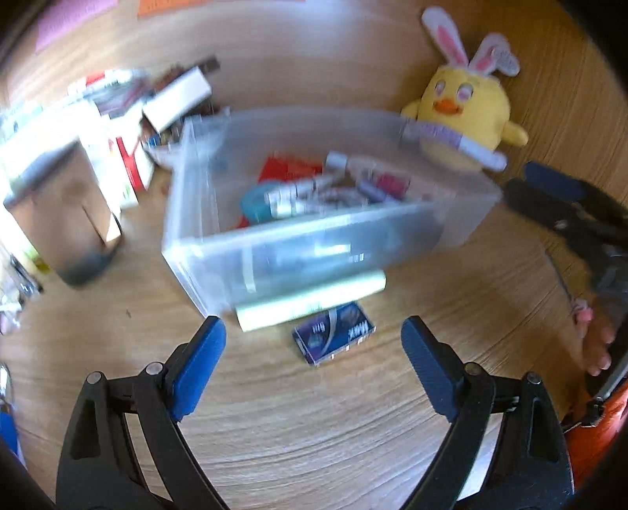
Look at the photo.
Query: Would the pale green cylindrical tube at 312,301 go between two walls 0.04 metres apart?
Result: yes
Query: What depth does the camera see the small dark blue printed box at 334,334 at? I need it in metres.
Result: About 0.149 metres from the camera.
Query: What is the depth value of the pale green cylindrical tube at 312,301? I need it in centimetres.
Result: Close to 15.5 centimetres.
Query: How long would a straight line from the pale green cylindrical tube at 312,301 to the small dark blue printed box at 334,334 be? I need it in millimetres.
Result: I'd say 25 millimetres.
